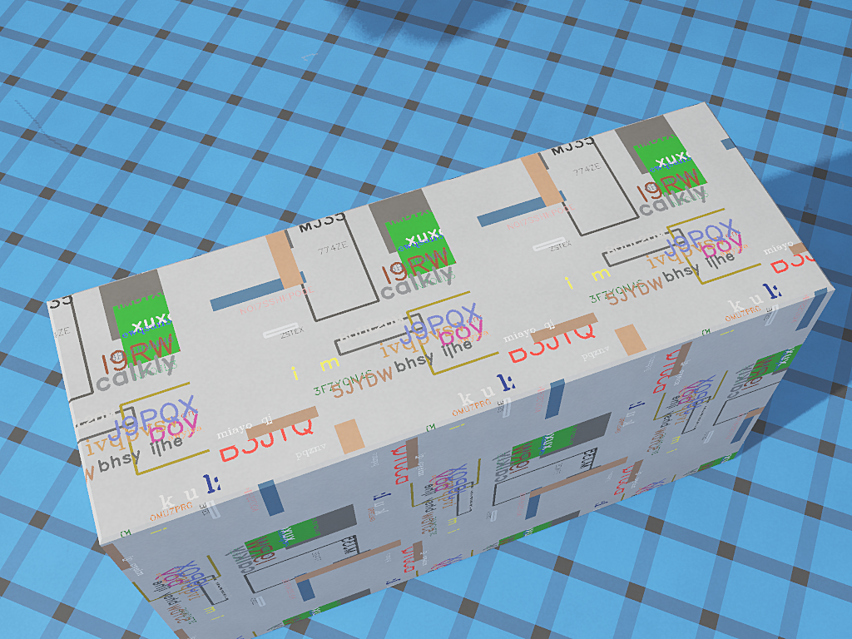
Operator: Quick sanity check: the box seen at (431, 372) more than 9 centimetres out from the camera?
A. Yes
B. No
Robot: A
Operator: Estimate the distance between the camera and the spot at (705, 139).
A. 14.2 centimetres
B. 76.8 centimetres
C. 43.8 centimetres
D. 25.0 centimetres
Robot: D
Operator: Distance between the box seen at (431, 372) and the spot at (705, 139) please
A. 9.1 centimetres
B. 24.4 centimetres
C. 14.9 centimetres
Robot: A
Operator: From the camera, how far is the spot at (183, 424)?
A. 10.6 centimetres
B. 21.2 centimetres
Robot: B
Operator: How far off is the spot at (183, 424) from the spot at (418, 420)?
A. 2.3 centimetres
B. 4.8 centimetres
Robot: B
